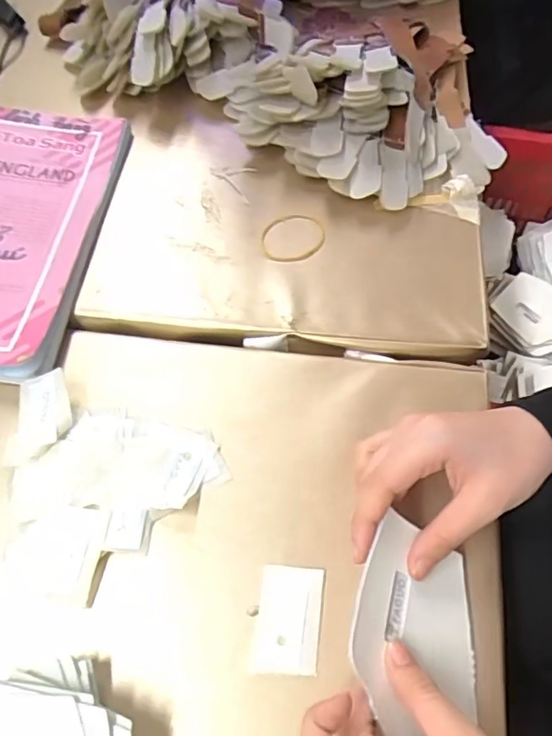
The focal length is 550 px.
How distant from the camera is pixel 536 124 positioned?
2.852 feet

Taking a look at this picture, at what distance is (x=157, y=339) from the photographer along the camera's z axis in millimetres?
402

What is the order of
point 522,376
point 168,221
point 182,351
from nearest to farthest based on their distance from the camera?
point 182,351 < point 168,221 < point 522,376

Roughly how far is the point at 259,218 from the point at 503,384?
1.211 ft

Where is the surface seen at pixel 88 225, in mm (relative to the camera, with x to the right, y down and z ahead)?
(-147, -112, 429)

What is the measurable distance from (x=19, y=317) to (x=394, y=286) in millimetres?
271

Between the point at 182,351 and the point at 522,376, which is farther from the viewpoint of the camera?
the point at 522,376

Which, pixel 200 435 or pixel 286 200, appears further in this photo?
pixel 286 200

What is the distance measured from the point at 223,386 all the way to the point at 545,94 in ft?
2.503

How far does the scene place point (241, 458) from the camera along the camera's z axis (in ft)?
1.168

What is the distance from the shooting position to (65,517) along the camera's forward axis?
0.329m

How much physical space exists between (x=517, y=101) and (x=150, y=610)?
0.876 meters

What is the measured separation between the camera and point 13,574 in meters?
0.316

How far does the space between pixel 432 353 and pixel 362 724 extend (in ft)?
0.760

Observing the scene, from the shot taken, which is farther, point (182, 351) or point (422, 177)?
point (422, 177)

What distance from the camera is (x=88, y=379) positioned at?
0.383 m

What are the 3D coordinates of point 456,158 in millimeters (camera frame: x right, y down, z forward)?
(150, -174, 455)

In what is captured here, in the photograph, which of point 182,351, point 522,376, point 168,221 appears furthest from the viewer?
point 522,376

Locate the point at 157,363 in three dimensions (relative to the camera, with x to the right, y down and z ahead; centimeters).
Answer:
(-8.5, -0.3, 39.1)

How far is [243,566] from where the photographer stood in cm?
32.7

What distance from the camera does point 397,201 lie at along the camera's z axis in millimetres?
424

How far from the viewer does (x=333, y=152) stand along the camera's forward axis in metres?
0.423

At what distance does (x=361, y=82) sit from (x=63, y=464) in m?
0.342
